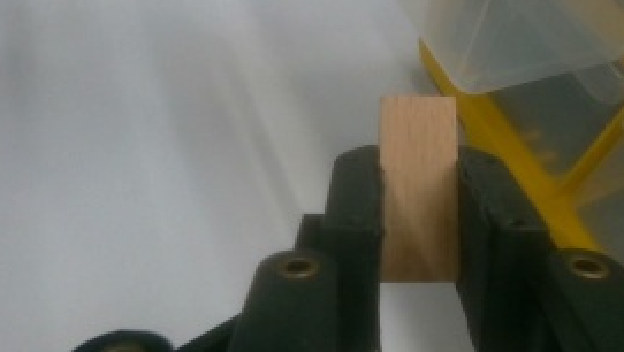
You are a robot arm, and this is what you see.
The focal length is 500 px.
Looking at the small wooden block at (417, 187) and the surface at (521, 159), the one further back is the surface at (521, 159).
Looking at the surface at (592, 118) and the surface at (160, 3), the one further back is the surface at (160, 3).
Looking at the surface at (535, 281) and the surface at (143, 245), the one further back is the surface at (143, 245).
Looking at the surface at (238, 152) and the surface at (263, 24), the one further back is the surface at (263, 24).
The estimated distance from the surface at (521, 159) to the small wooden block at (417, 187) is 20.2 cm.
